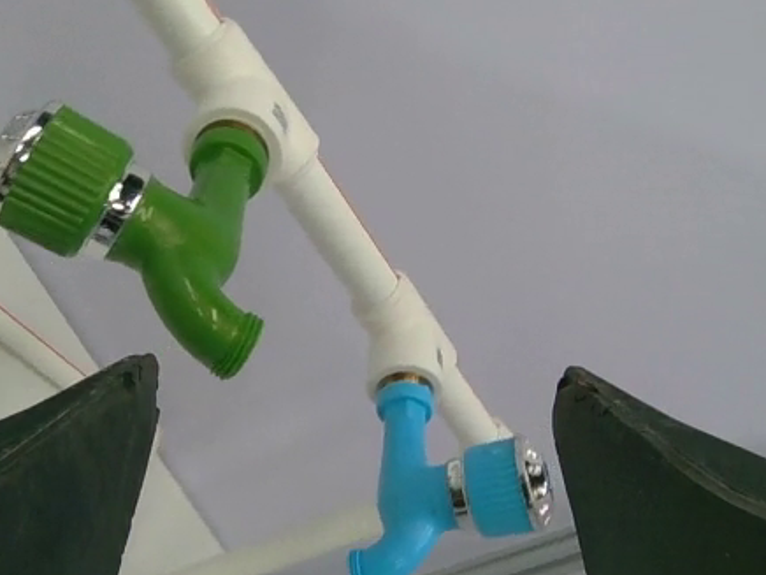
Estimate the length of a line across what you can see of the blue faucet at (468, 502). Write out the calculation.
Physical size ≈ 7.3 cm
Edges: (378, 488), (548, 516)
Size in pixels = √((548 - 378)² + (516 - 488)²) = 172 px
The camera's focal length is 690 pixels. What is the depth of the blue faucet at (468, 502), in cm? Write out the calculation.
Depth = focal length × physical size / size in pixels = 690 × 7.3 / 172 = 29.3 cm
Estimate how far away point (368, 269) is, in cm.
33.8
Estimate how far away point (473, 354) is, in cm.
65.2
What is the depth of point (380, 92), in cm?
58.5
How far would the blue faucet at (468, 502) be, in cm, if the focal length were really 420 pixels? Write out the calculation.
Depth = focal length × physical size / size in pixels = 420 × 7.3 / 172 = 17.8 cm
